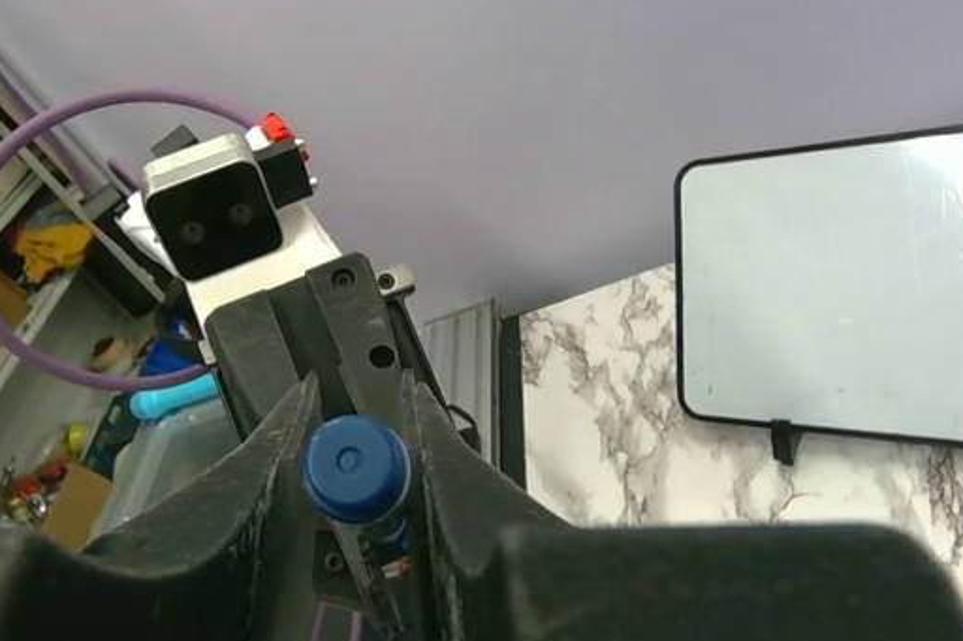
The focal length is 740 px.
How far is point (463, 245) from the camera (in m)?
0.835
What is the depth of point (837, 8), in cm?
62.9
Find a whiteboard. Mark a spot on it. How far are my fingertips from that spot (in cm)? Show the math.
Where the fingertips would meet: at (362, 395), depth ~ 14.9 cm
Whiteboard: at (832, 264), depth ~ 52.7 cm
Ahead = object depth - fingertip depth = 52.7 - 14.9 = 37.8 cm
Right of the fingertips ~ 32.2 cm
Down from the fingertips ~ -4.3 cm
Total distance = sqrt(ahead**2 + right**2 + down**2) = sqrt(37.8**2 + 32.2**2 + (-4.3)**2) = 49.8 cm
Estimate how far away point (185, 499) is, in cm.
8.5
